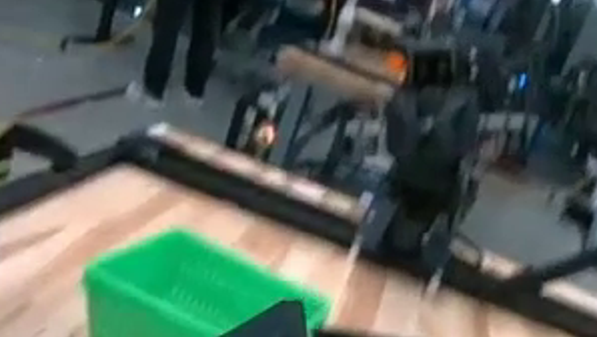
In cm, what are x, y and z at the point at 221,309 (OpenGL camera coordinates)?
(-6.2, -11.9, -56.0)

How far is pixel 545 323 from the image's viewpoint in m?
0.797

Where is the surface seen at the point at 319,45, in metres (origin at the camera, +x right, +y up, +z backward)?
(0.092, 0.466, -2.536)

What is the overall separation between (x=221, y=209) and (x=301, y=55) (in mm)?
1506

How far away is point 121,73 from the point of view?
182.80 inches

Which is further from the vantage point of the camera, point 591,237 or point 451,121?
point 591,237

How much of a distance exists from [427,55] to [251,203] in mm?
331

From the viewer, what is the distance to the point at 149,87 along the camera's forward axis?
4.480 m

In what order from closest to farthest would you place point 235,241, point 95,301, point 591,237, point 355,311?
point 95,301
point 355,311
point 235,241
point 591,237

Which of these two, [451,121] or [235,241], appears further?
[235,241]

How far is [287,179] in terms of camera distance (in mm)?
1002

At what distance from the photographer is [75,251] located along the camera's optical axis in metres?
0.638

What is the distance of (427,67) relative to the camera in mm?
629

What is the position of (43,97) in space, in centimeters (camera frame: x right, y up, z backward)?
(-129.9, 36.1, -371.4)

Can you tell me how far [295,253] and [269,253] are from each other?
37 millimetres

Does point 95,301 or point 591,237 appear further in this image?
point 591,237

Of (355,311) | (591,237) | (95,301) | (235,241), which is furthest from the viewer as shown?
(591,237)

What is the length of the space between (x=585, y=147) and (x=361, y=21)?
116.3cm

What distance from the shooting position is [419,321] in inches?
27.67

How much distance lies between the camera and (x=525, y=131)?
610 millimetres

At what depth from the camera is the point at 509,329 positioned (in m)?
0.749

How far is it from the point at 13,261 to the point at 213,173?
345 mm

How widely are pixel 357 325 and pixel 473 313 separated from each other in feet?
0.613
